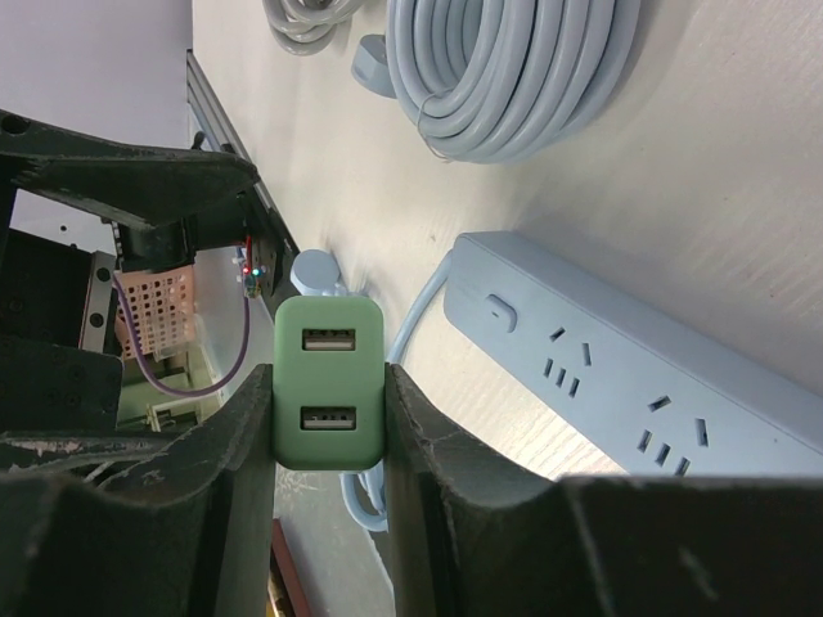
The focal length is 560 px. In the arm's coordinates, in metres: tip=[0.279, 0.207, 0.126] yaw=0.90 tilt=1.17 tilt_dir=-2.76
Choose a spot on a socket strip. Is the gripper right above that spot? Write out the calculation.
Socket strip: at (677, 405)
Where the gripper would land: (579, 312)
Error right in the image ≈ 0.040 m
Error up in the image ≈ -0.013 m
Image right, in the arm's axes = (cos(yaw), sin(yaw)) = (cos(0.90), sin(0.90)) = (0.622, 0.783)
Image up, in the arm's axes = (-sin(yaw), cos(yaw)) = (-0.783, 0.622)
Move = error right × image right + error up × image up = 0.040 × (0.622, 0.783) + (-0.013) × (-0.783, 0.622) = (0.035, 0.023) m
Goal = tip + move = (0.279, 0.207) + (0.035, 0.023) = (0.314, 0.230) m
Length of the move = √(0.035² + 0.023²) = 0.042 m
Lined up (within 0.02 m)? 0.042 ≥ 0.02, so no
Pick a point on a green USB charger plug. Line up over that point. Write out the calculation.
Green USB charger plug: at (328, 327)
Where the gripper would land: (579, 312)
Error right in the image ≈ 0.013 m (as if seen from straight overhead; perspective puts the point's pixel left of the landing spot)
Error up in the image ≈ 0.021 m (as if seen from straight overhead; perspective puts the point's pixel below the landing spot)
Image right, in the arm's axes = (cos(yaw), sin(yaw)) = (cos(0.90), sin(0.90)) = (0.622, 0.783)
Image up, in the arm's axes = (-sin(yaw), cos(yaw)) = (-0.783, 0.622)
Move = error right × image right + error up × image up = 0.013 × (0.622, 0.783) + 0.021 × (-0.783, 0.622) = (-0.008, 0.023) m
Goal = tip + move = (0.279, 0.207) + (-0.008, 0.023) = (0.271, 0.230) m
Length of the move = √((-0.008)² + 0.023²) = 0.024 m
Lined up to begin with (within 0.02 m)? 0.024 ≥ 0.02, so no
